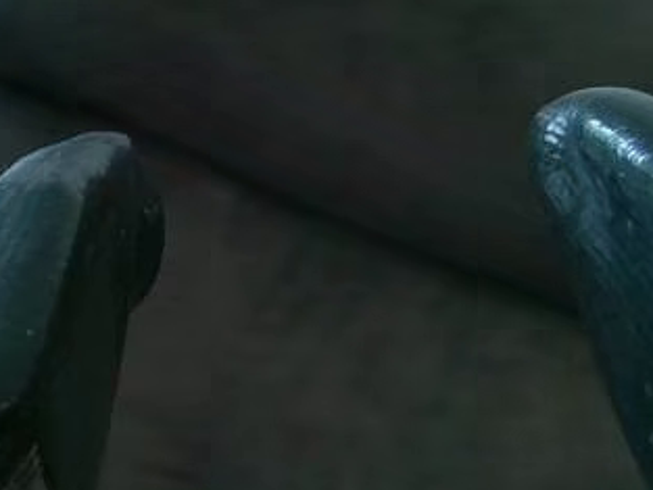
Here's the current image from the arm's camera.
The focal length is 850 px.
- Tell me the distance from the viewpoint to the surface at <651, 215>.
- 7.7 cm
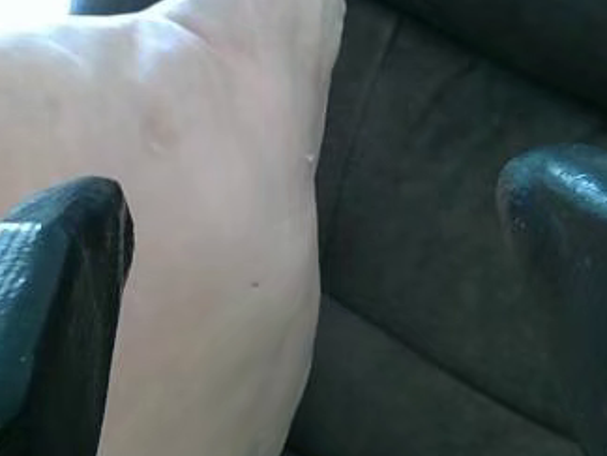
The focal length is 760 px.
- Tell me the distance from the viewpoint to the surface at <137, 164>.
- 27.8 cm
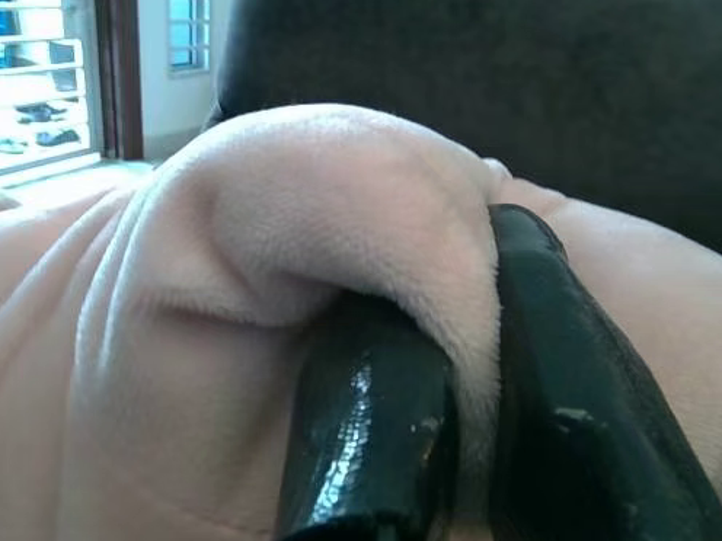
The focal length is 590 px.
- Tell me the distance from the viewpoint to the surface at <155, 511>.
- 7.8 cm
